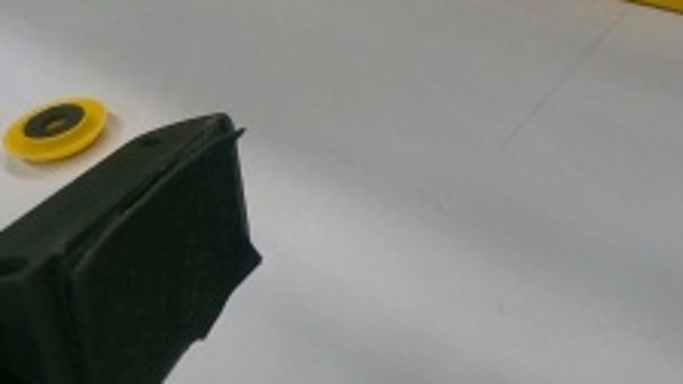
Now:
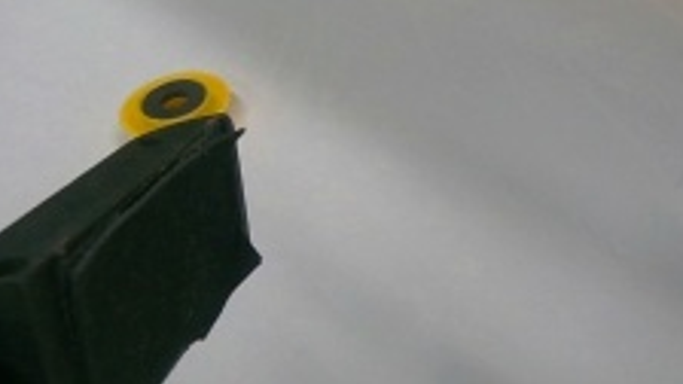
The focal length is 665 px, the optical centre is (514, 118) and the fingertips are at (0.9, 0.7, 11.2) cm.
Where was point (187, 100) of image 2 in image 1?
[66, 121]
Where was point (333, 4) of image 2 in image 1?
[210, 33]
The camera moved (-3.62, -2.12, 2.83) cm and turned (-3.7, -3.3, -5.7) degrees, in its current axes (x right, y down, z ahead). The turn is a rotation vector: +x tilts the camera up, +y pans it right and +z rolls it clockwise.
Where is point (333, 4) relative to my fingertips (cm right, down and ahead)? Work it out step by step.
Same point in image 1: (210, 33)
Lens distortion: small
Corrected for the turn = (210, 33) rotated by (3.7, 3.3, 5.7) degrees = (264, -36)
Parallax in x = 264 − 333 = -69 px
Pixels from centre = 264 − 514 = -250 px
Depth = (focal length × move right − pixels from centre × move ahead) ÷ parallax = (665 × (-3.62) − (-250) × 2.83) ÷ (-69) = (-2407.3 − (-707.5)) ÷ (-69) = -1699.8 ÷ (-69) = 24.6 cm
Right of the camera = (x − centre x) × depth ÷ focal length = (333 − 514) × 24.6 ÷ 665 = -6.7 cm
Down from the camera = (y − centre y) × depth ÷ focal length = (4 − 118) × 24.6 ÷ 665 = -4.2 cm
Offset = (right, down, depth) − fingertips = (-6.7, -4.2, 24.6) − (0.9, 0.7, 11.2) = (-7.6, -4.9, 13.4) cm
Between the fingers? no
